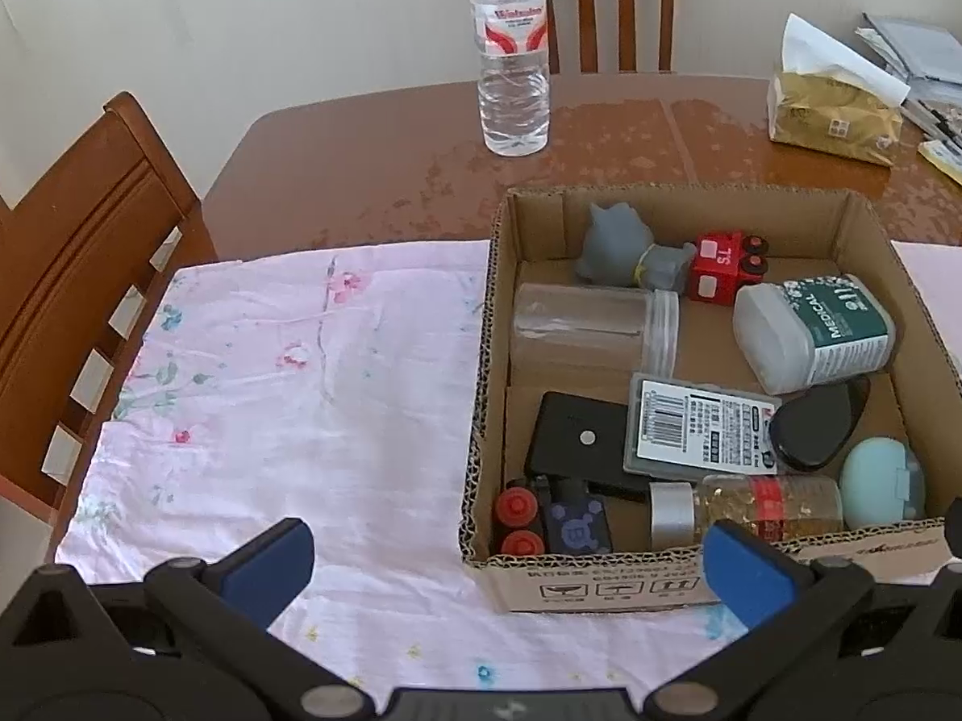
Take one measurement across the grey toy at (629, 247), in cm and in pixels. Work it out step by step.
Actual size ≈ 6.8 cm
Endpoints: (585, 237), (690, 262)
Apparent size = √((690 − 585)² + (262 − 237)²) = 108 px
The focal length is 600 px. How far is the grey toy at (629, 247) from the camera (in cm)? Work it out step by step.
Depth = focal length × actual size ÷ apparent size = 600 × 6.8 ÷ 108 = 37.8 cm
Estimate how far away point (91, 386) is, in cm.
46.5
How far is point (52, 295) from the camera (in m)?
0.418
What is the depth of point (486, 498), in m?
0.262
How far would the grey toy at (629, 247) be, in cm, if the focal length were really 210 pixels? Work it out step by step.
Depth = focal length × actual size ÷ apparent size = 210 × 6.8 ÷ 108 = 13.2 cm
